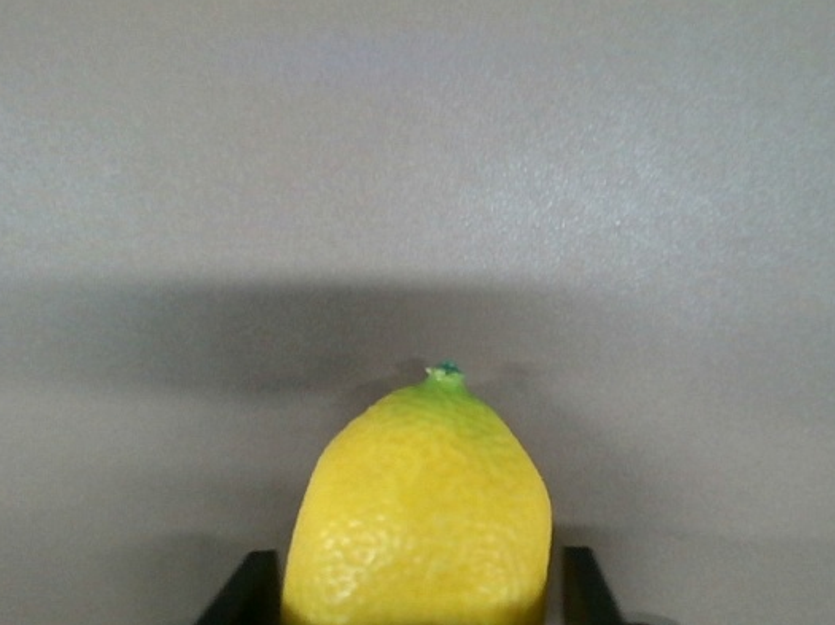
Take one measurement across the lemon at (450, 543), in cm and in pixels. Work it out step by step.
Actual span: about 5.4 cm
Edges: (291, 543), (549, 543)
Span in the image = 549 - 291 = 258 px
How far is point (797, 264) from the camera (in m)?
0.16
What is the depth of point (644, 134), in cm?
15.7
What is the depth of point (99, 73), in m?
0.16
